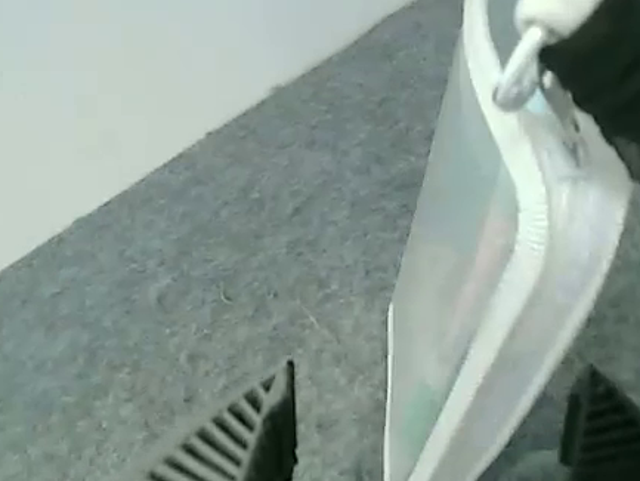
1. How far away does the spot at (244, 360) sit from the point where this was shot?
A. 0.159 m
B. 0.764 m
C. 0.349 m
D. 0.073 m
C
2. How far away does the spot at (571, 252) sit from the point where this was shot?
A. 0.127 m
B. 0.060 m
A
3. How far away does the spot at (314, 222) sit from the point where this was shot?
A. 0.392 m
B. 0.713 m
A
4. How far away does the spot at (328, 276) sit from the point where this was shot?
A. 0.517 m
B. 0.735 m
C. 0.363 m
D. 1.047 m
C
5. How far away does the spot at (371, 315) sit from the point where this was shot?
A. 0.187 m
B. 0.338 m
B
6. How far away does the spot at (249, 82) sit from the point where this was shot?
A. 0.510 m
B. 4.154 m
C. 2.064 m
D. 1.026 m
A
